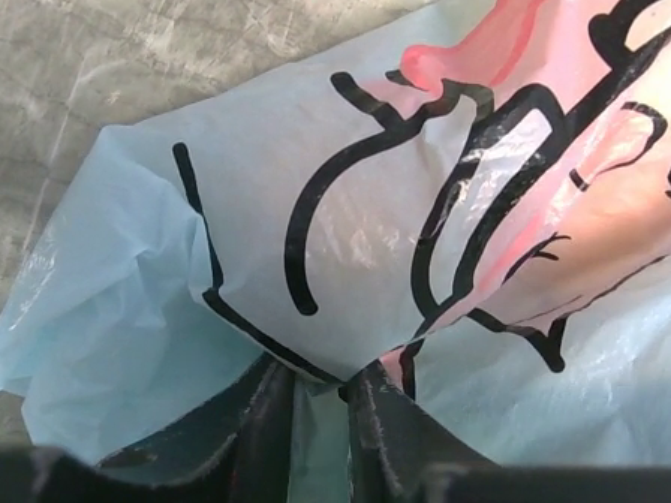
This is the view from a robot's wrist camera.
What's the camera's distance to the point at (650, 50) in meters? 0.146 m
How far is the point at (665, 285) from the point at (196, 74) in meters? 0.132 m
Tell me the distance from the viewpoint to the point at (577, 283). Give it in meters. 0.157 m
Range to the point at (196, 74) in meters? 0.137 m
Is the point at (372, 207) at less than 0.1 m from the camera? no
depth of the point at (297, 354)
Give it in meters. 0.134 m
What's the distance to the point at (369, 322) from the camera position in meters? 0.134 m
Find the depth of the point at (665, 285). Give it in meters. 0.155 m
